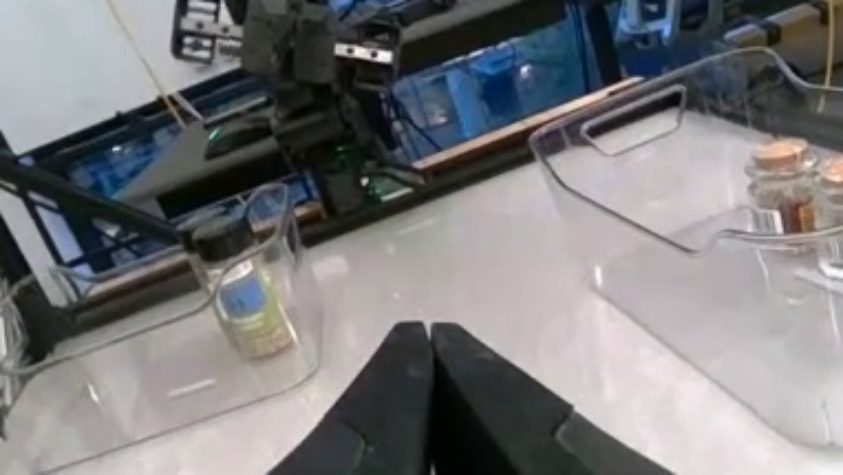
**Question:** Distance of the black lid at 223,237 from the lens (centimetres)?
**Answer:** It's 53.4 centimetres away.

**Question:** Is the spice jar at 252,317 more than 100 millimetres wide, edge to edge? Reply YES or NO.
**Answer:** NO

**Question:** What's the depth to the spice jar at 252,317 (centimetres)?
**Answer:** Roughly 54.2 centimetres from the viewpoint.

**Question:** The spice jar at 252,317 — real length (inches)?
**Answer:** 4.5 inches, roughly.

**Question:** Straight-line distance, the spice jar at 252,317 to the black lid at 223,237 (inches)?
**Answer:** Looks like 2.5 inches.

